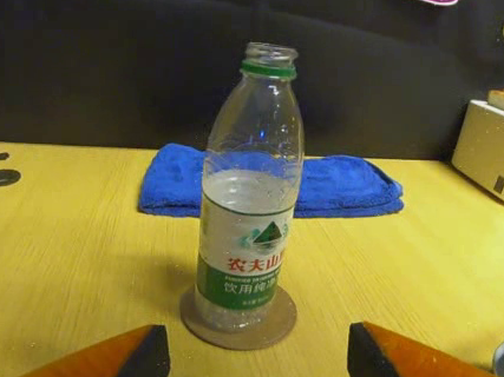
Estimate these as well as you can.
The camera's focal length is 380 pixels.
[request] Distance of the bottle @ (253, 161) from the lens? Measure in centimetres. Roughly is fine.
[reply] Around 21 cm.
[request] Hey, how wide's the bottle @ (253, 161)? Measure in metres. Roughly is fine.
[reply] Somewhere near 0.06 m.
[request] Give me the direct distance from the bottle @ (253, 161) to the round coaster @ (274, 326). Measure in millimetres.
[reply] Somewhere around 171 mm.
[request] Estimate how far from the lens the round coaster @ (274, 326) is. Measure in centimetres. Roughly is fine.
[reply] Estimated at 28 cm.
